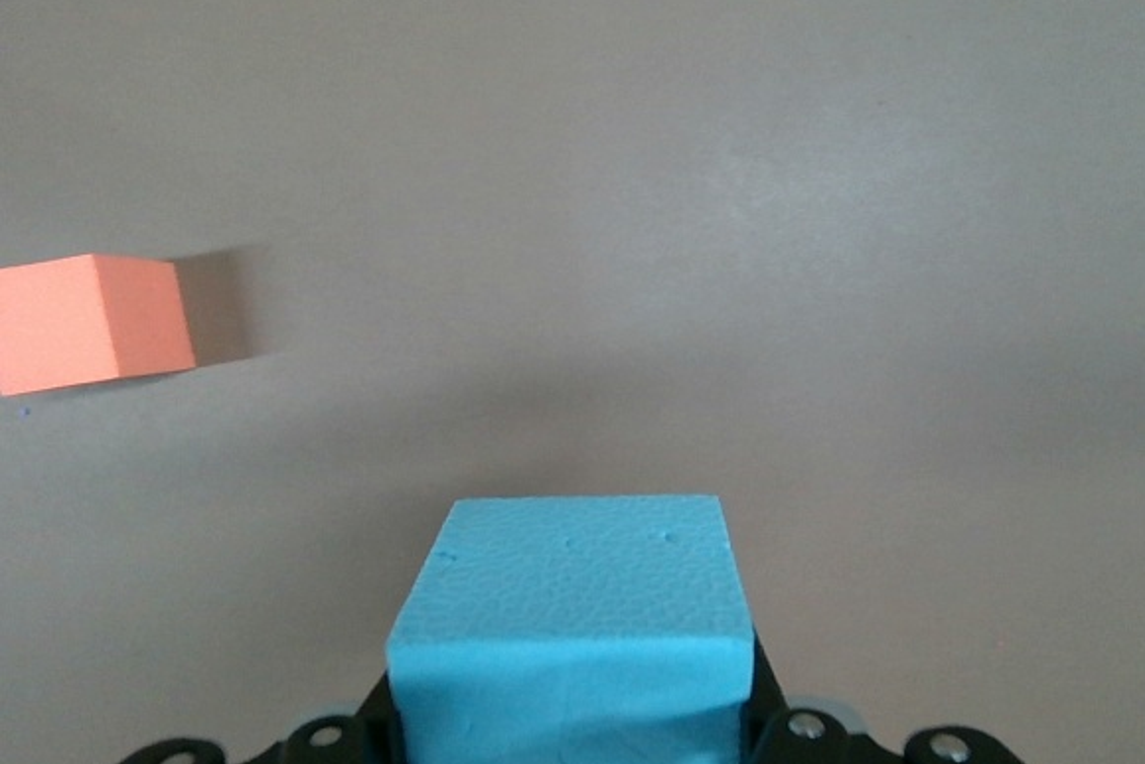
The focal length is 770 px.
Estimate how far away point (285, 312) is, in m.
0.417
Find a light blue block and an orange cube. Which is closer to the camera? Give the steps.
Light blue block: pixel (573, 642), depth ≈ 11.7 cm
Orange cube: pixel (85, 318), depth ≈ 35.6 cm
Compare the depths: 11.7 < 35.6
Answer: light blue block
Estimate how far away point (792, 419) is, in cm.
41.5
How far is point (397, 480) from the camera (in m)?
0.423
